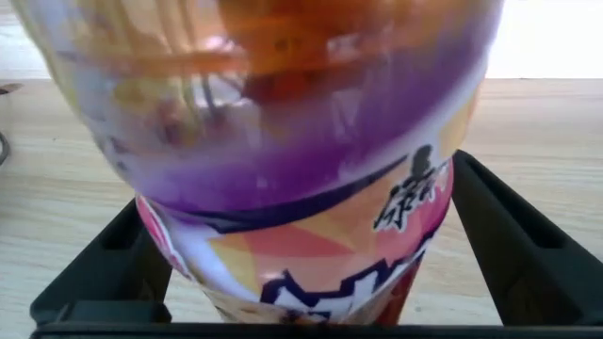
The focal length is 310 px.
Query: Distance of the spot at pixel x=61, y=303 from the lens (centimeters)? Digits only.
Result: 6.3
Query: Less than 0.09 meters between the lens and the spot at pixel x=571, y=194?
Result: no
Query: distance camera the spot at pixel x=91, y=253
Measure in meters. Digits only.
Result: 0.073
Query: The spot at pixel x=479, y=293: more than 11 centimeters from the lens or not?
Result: yes
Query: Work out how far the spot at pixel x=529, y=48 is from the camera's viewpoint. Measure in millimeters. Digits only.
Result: 322
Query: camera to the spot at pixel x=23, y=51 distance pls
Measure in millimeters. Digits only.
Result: 474
